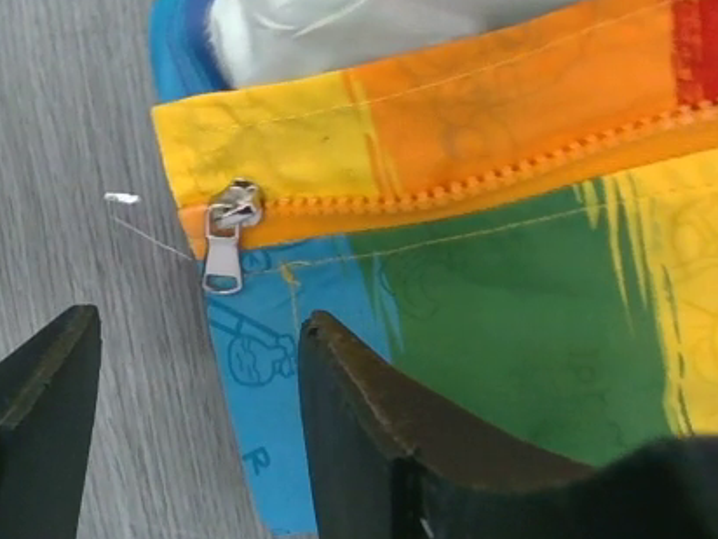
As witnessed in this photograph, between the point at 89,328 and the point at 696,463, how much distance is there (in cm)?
11.2

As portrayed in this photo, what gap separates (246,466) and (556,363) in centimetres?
7.4

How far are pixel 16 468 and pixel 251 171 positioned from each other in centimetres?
9.6

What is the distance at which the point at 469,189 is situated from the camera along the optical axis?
0.524 ft

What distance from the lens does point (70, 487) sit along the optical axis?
11.5 cm

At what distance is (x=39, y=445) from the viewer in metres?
0.092

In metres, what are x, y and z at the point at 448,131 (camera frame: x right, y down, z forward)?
(0.017, -0.027, 0.152)

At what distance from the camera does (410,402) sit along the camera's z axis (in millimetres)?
99

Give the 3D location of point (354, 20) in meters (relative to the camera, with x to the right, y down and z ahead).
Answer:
(-0.001, -0.043, 0.131)

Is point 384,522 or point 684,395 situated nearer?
point 384,522

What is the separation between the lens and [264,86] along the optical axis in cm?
14.8

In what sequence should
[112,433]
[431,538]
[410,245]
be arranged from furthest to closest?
1. [112,433]
2. [410,245]
3. [431,538]

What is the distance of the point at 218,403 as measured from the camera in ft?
0.627

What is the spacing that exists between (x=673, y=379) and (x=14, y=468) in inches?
5.48

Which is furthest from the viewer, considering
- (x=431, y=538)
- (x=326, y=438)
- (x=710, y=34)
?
(x=710, y=34)

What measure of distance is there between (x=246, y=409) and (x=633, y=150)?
99 millimetres

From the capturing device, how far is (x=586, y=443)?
0.588 feet

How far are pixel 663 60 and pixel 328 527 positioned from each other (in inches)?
4.03

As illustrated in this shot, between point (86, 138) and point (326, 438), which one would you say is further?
point (86, 138)

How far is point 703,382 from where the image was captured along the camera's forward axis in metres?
0.173

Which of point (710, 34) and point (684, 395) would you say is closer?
point (710, 34)

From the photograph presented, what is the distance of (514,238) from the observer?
16.9cm

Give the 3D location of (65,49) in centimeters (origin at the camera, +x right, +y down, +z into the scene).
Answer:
(-6.8, -5.1, 16.4)
